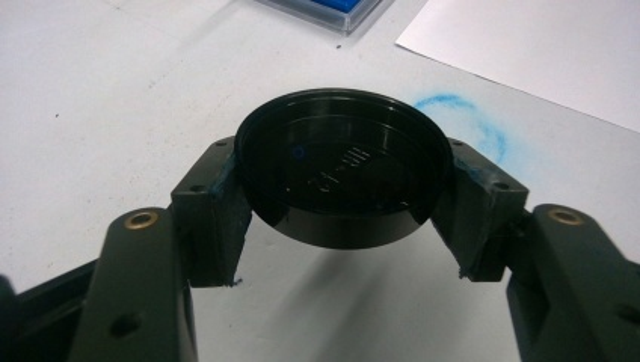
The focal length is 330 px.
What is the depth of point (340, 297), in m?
0.13
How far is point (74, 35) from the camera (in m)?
0.22
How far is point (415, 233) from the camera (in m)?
0.14
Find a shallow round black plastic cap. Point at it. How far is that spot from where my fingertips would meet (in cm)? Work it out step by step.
Where the fingertips would meet: pixel (334, 167), depth ~ 10.8 cm
Shallow round black plastic cap: pixel (343, 154), depth ~ 10.2 cm
Forward = object depth - fingertip depth = 10.2 - 10.8 = -0.6 cm
Right of the fingertips ~ 0.2 cm
Down from the fingertips ~ -0.4 cm
Total distance = sqrt(forward**2 + right**2 + down**2) = sqrt((-0.6)**2 + 0.2**2 + (-0.4)**2) = 0.7 cm
